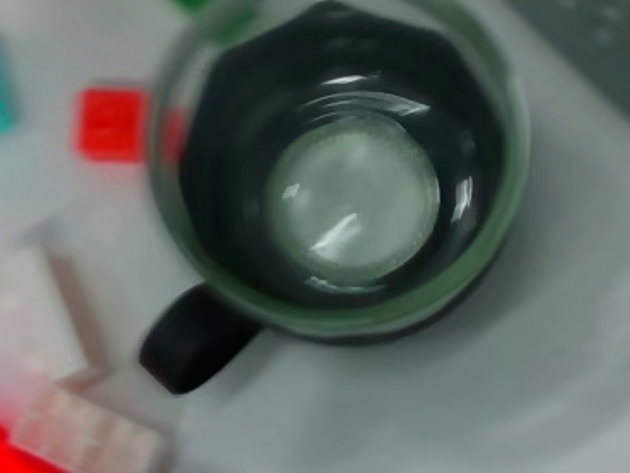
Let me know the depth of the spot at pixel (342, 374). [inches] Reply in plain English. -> I'd say 9.4 inches.
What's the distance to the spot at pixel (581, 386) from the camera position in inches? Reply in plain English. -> That's 9.1 inches.
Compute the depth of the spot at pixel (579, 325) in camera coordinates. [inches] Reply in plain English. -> I'd estimate 9.2 inches.
